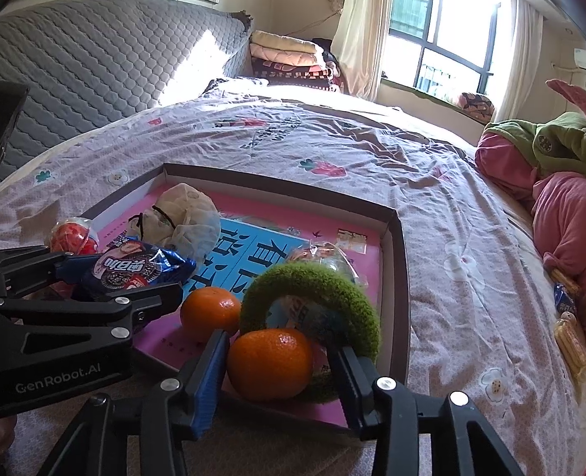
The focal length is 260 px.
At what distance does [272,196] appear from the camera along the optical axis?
0.283 meters

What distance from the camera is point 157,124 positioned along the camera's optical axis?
20.30 inches

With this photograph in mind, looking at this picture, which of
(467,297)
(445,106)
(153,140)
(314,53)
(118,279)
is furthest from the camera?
(445,106)

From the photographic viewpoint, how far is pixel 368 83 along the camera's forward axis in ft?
6.725

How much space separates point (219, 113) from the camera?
1.952ft

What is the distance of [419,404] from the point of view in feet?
0.204

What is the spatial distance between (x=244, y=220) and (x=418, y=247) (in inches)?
7.52

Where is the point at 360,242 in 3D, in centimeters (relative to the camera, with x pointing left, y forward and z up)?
(-6.6, 24.4, -0.4)

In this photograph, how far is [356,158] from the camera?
45.5 cm

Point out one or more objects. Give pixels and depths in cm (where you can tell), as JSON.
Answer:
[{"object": "green fuzzy ring", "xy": [311, 289]}, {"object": "wrapped snack", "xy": [326, 255], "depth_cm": 14.5}]

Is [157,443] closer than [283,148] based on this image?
Yes

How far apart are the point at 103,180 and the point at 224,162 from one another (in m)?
0.191

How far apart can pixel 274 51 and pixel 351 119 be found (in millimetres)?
1232

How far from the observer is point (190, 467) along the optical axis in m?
0.082

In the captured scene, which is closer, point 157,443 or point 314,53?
point 157,443

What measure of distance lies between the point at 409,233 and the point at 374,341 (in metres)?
0.213

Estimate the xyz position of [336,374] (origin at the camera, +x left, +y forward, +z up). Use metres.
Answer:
(-0.018, 0.089, -0.053)

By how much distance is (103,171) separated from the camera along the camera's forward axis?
31.2 cm
